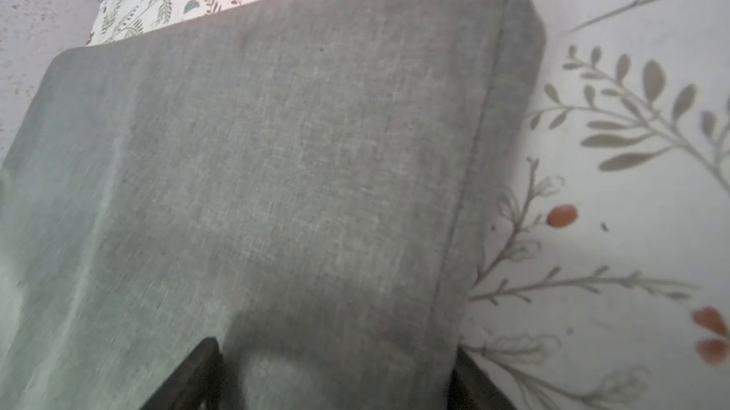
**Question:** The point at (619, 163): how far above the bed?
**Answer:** about 0.000m

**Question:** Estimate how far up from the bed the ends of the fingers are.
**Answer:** about 0.023m

